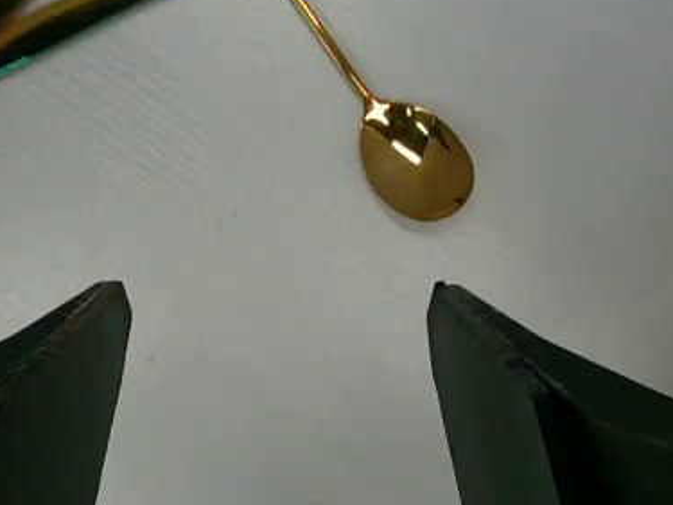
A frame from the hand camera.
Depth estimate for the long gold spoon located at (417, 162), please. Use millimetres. About 281 mm.
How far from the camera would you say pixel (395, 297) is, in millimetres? About 309 mm.
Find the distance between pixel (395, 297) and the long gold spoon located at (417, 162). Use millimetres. About 62 mm.
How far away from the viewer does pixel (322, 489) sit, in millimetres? About 321 mm.
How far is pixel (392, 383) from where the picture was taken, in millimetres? About 316 mm.
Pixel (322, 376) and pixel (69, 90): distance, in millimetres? About 163 mm.
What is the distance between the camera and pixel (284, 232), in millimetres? About 302 mm.
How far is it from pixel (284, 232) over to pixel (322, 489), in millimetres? About 116 mm.
